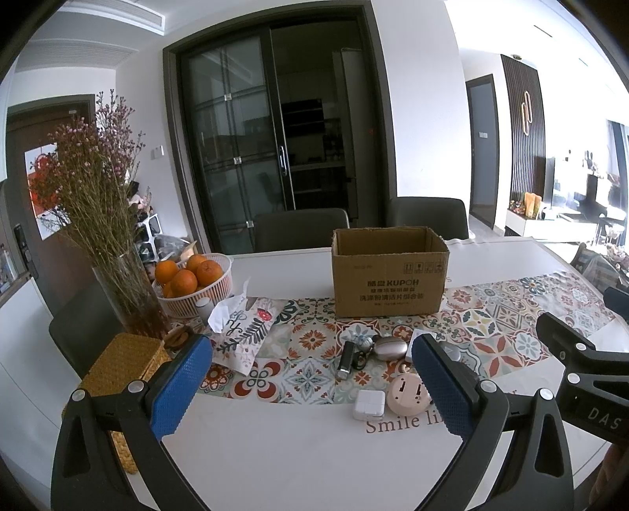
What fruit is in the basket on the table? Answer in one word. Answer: Oranges
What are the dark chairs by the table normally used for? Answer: Sitting on
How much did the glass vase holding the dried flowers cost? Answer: The photo can't show what the vase cost.
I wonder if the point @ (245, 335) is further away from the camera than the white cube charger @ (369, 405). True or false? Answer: True
